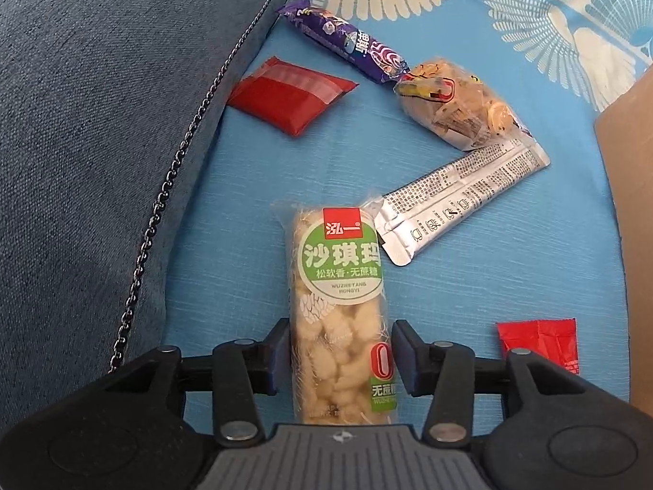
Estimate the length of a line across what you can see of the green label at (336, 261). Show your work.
Real size ≈ 3.4 cm
Opposite edges: (297, 263), (380, 260)
Apparent size = √((380 − 297)² + (263 − 260)²) = 83 px
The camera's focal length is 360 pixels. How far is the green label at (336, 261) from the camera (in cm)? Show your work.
Distance = focal length × real size ÷ apparent size = 360 × 3.4 ÷ 83 = 14.7 cm
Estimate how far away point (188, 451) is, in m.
0.05
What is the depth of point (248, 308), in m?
0.17
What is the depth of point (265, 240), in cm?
19.0
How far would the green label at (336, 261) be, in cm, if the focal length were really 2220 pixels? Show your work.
Distance = focal length × real size ÷ apparent size = 2220 × 3.4 ÷ 83 = 90.9 cm
